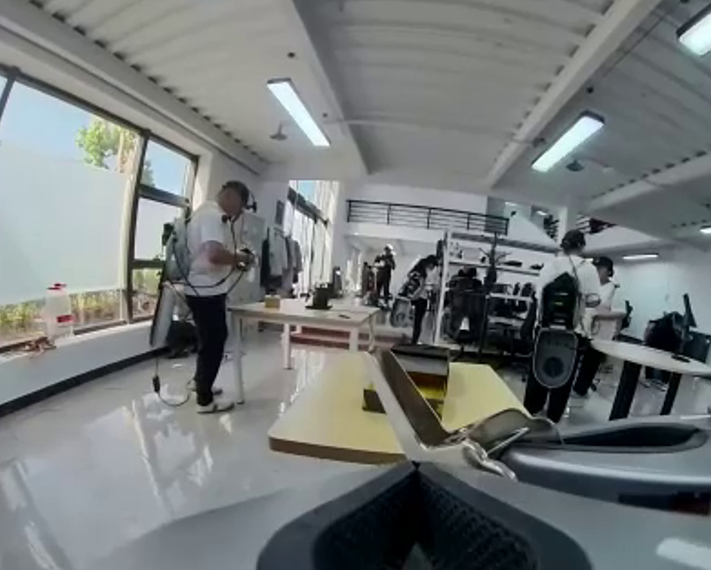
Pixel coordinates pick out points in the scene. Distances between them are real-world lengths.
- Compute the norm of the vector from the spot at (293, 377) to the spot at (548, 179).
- 11.23 m.
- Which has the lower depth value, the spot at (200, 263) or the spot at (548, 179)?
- The spot at (200, 263).
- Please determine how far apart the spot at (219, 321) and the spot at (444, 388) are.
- 4.50 m.
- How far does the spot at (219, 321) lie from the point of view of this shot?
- 4.94 m.
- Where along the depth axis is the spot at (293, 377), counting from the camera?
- 6.83 m.
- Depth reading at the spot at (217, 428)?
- 4.24 m.
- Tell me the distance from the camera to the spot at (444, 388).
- 1.68 m.
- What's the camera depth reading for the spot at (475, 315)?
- 7.90 m.
